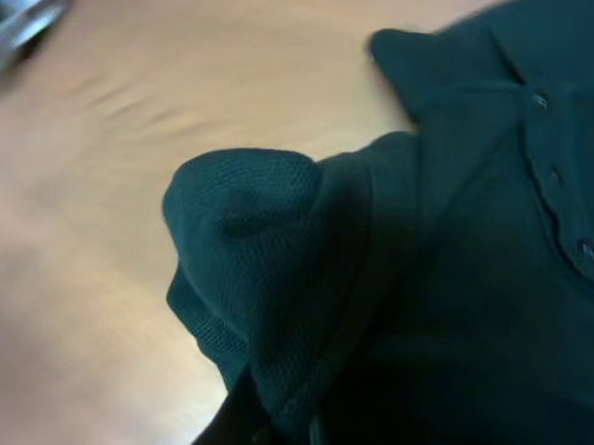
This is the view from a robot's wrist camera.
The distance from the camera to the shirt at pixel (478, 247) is 213 mm.
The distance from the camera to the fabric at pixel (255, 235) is 122 mm.
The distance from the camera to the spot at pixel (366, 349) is 208 mm.
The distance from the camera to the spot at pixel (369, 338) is 209 mm.
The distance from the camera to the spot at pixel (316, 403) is 65 mm.
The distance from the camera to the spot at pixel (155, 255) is 276 mm.
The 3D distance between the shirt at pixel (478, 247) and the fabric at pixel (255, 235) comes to 142 mm.
